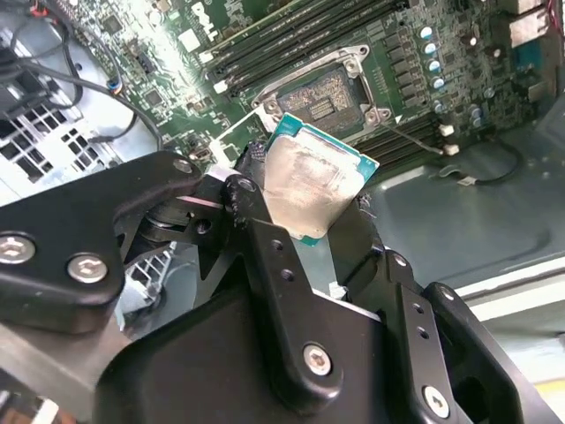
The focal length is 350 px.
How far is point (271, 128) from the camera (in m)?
0.292
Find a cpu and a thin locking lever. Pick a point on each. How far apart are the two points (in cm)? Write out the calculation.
Cpu: at (309, 185), depth ≈ 14.6 cm
Thin locking lever: at (415, 140), depth ≈ 30.7 cm
Difference across the image ≈ 11.8 cm
Depth difference = 30.7 - 14.6 = 16.1 cm
Distance = √(difference across the image² + depth difference²) = √(11.8² + 16.1²) = 20.0 cm
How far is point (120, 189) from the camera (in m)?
0.082
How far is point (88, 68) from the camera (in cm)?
29.0
